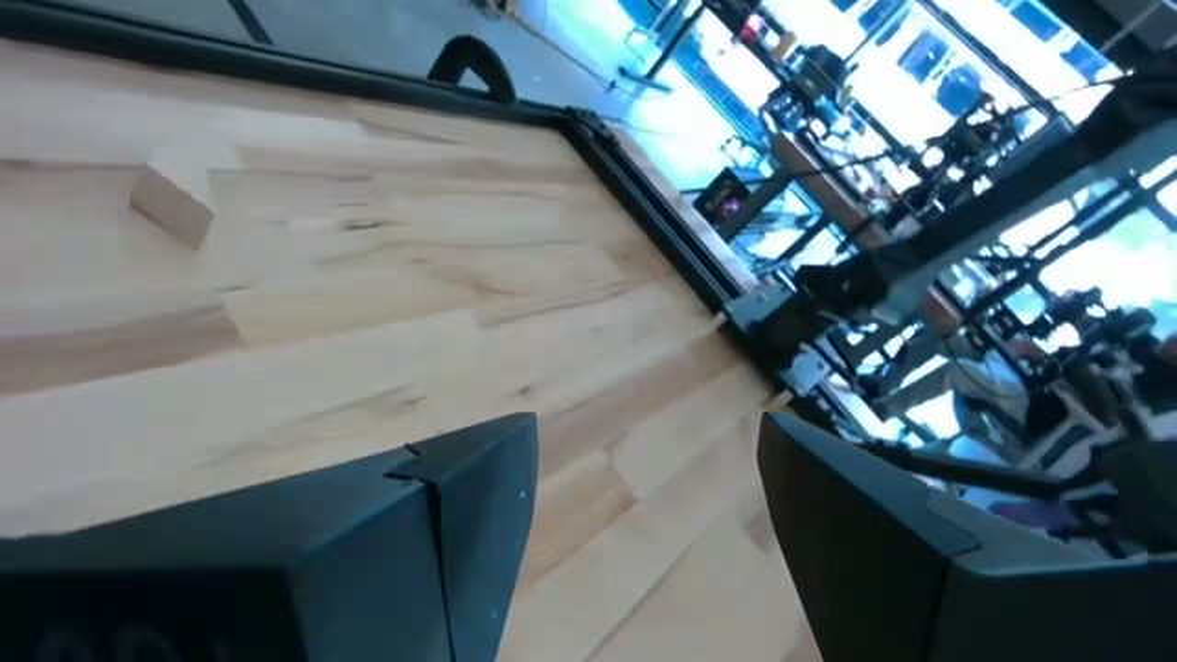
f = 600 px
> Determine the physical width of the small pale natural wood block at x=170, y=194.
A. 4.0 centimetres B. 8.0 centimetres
A. 4.0 centimetres
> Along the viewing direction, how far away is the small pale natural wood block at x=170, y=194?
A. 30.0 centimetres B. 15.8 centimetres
A. 30.0 centimetres
